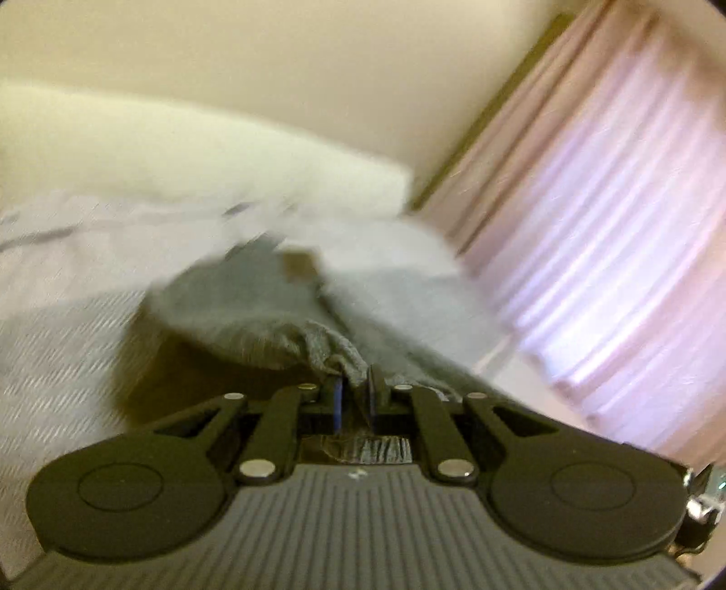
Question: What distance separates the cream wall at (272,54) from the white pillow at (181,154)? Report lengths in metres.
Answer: 0.300

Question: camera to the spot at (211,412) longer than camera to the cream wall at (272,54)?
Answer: No

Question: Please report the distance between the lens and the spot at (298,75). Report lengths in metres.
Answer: 0.683

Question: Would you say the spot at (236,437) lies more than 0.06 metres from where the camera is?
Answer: Yes

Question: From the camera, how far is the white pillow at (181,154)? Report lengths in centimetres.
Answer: 55.1

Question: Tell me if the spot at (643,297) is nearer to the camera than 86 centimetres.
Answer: No

